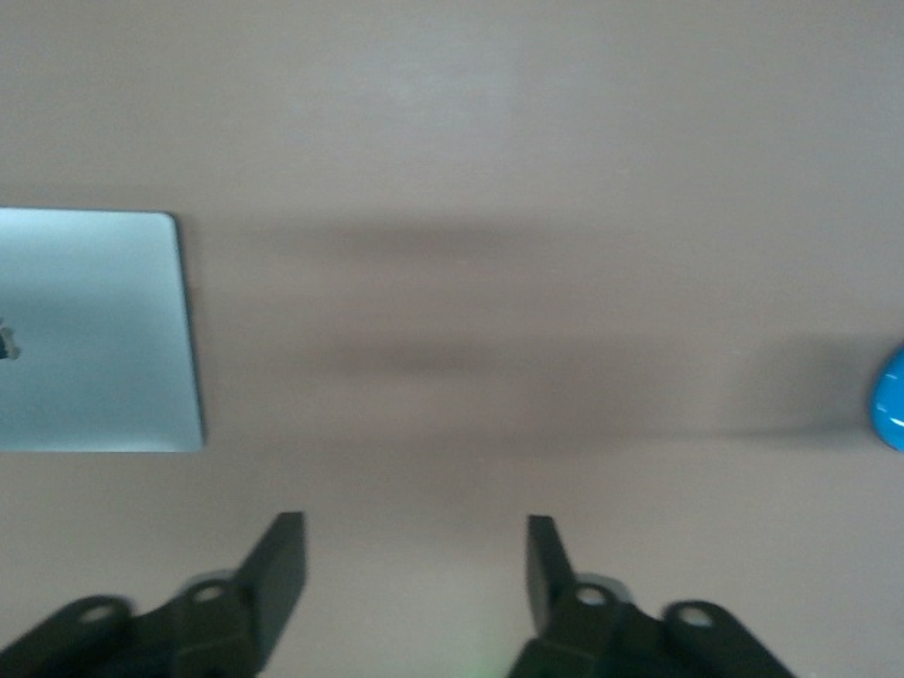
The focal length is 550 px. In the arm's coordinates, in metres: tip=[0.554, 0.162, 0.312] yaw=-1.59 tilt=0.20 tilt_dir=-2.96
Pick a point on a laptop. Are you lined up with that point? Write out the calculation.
Laptop: pixel (95, 332)
Spot straight below the gripper: (423, 298)
Gap right in the image ≈ -0.274 m
Gap up in the image ≈ -0.021 m
Image right, in the arm's axes = (cos(yaw), sin(yaw)) = (cos(-1.59), sin(-1.59)) = (-0.019, -1.000)
Image up, in the arm's axes = (-sin(yaw), cos(yaw)) = (1.000, -0.019)
Move = gap right × image right + gap up × image up = -0.274 × (-0.019, -1.000) + (-0.021) × (1.000, -0.019) = (-0.016, 0.274) m
New position = tip + move = (0.554, 0.162) + (-0.016, 0.274) = (0.538, 0.436) m
Length of the move = √((-0.016)² + 0.274²) = 0.274 m
Lined up (within 0.02 m)? 0.274 ≥ 0.02, so no
